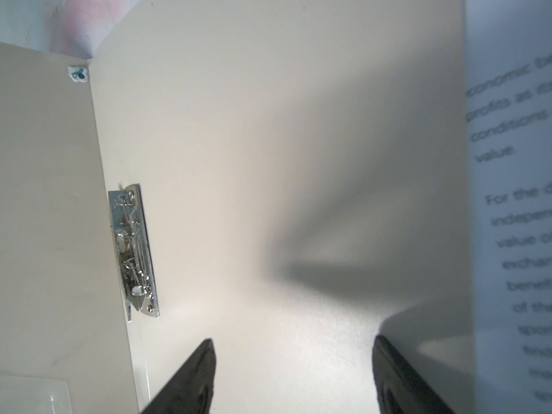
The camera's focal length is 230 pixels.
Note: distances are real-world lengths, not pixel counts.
From the spot at pixel (549, 157) to the spot at pixel (154, 98) it is 19.7 centimetres.
The camera depth at the spot at pixel (165, 276) is 17.9 centimetres.
The distance from the camera to the spot at pixel (159, 59) exceeds that to the spot at pixel (346, 317) by 5.7 centimetres.
The estimated depth of the spot at pixel (513, 20) from the camera is 6.4 centimetres.
The distance between the camera and the spot at pixel (549, 157) comes out to 6.2 centimetres.
The z-distance from the camera to the spot at pixel (178, 37) is 14.5 centimetres.
The spot at pixel (154, 98) has a depth from the camera of 16.4 centimetres.
